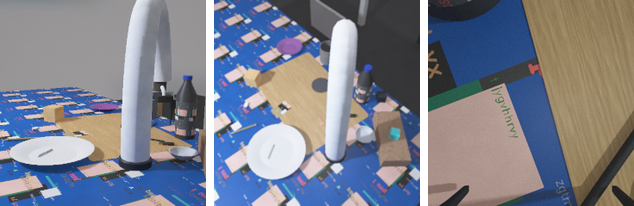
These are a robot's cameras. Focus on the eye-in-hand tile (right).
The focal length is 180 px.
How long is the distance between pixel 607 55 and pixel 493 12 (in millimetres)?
72

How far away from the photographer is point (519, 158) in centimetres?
10.8

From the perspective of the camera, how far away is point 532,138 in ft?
0.35

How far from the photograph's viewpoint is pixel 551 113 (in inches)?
4.22

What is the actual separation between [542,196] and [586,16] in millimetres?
109

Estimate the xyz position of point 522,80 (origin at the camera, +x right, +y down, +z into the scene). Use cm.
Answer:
(-0.5, -1.3, 10.9)

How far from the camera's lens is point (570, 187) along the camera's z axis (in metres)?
0.10

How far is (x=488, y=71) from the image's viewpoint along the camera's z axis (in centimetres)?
11.1

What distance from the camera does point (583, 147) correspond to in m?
0.10

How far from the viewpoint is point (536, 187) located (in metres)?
0.11

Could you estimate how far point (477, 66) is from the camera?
0.11 metres

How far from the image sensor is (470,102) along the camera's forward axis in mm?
111

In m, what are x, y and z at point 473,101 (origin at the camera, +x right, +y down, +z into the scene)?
(-0.034, -0.001, 0.111)

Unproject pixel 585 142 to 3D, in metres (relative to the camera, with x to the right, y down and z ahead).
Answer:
(0.032, 0.023, 0.104)

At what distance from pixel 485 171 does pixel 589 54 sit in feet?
0.30
